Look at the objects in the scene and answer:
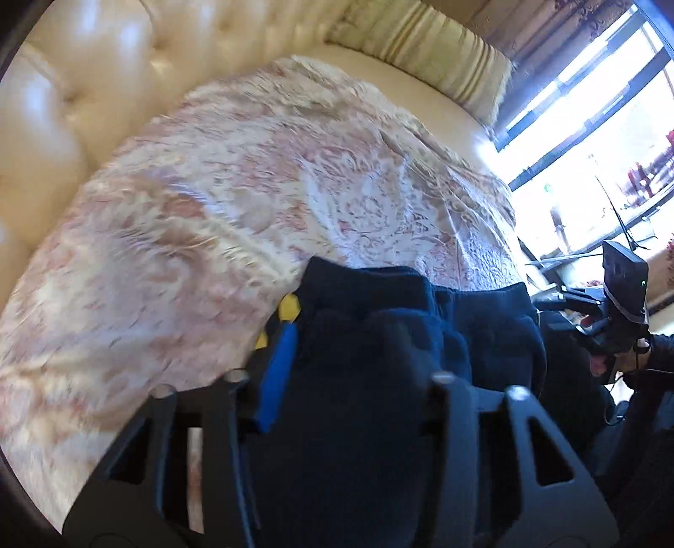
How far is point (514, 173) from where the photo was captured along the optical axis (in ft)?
3.964

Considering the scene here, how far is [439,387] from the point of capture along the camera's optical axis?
0.231 feet

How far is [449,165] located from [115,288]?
465 mm

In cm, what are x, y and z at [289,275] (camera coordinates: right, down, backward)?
(-3.6, 0.2, -19.2)

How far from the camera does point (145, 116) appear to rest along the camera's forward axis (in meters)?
0.221

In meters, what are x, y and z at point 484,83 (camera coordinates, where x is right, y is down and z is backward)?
(0.448, -0.578, -0.533)

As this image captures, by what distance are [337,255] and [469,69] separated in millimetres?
776

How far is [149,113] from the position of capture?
0.744 ft

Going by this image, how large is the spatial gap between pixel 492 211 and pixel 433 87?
1.691ft

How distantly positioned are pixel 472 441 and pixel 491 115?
0.899 m

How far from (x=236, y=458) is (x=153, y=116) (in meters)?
0.397

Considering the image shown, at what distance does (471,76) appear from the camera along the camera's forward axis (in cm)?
53.3

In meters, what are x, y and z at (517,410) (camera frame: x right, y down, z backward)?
(0.053, 0.041, -0.055)

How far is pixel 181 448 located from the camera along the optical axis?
0.054 meters

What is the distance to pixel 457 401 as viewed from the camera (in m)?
0.062

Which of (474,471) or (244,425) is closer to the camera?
(474,471)

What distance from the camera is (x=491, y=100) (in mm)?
565

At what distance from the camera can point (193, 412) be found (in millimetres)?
64

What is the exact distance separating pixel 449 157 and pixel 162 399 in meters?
0.480
